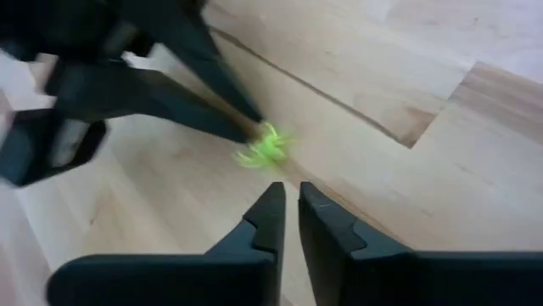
How far off is the point at (57, 161) from whoever took this picture?
a. 153 millimetres b. 86 millimetres c. 489 millimetres d. 274 millimetres
a

how far is the point at (53, 150) from the point at (63, 103) in real life
a. 25 millimetres b. 37 millimetres
b

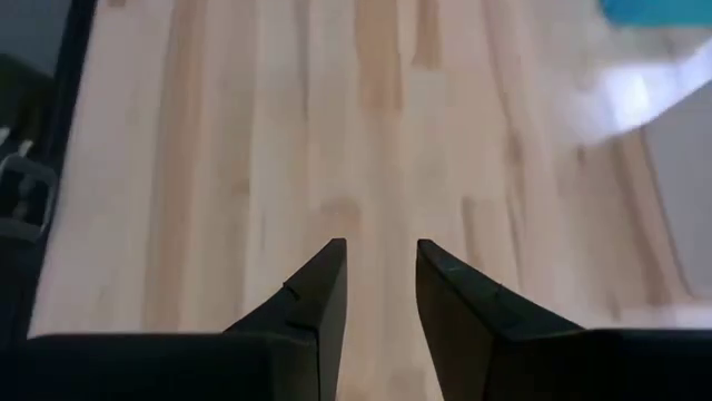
How far off is the point at (141, 291) from whoever took this picture?
a. 448 millimetres b. 258 millimetres
b

how far is the point at (434, 58) from the point at (141, 291) in real life
a. 320 millimetres b. 163 millimetres
a

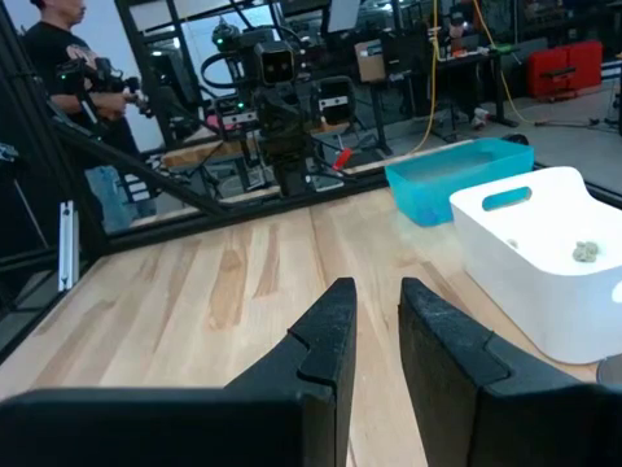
How far off is the point at (165, 332) from whoever took this picture?
a. 209 millimetres b. 445 millimetres
b

how far is the point at (447, 240) from the point at (306, 444) in real life
a. 838 millimetres b. 463 millimetres
b

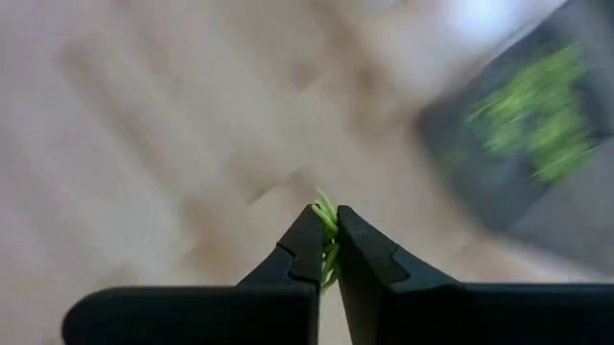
How far off is the point at (366, 115) from whoever took this picture?
a. 137 millimetres b. 235 millimetres
b

how far is the point at (325, 66) from the point at (418, 21) in real life
a. 87 millimetres b. 50 millimetres
a

